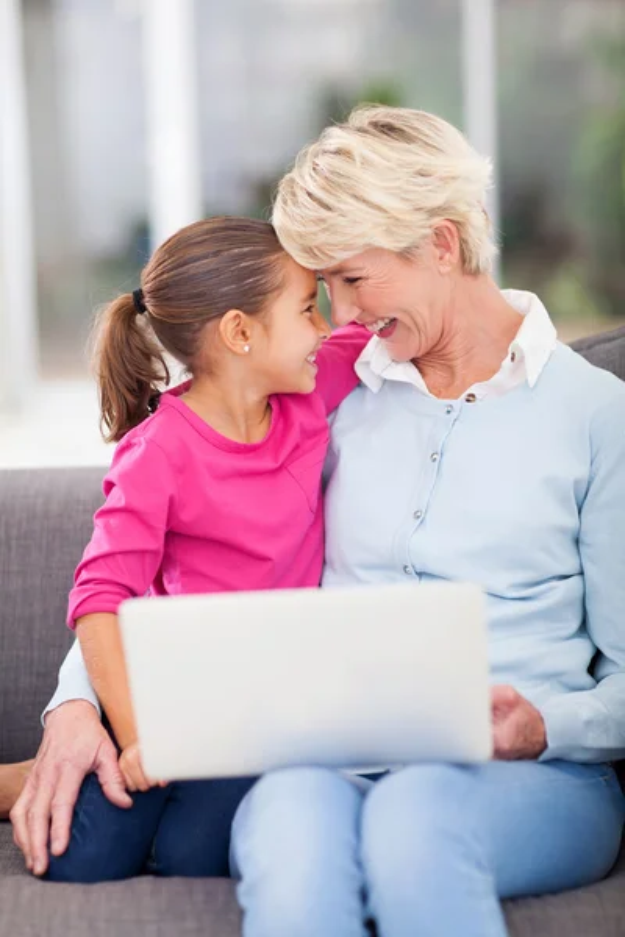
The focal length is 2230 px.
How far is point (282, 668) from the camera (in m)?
1.840
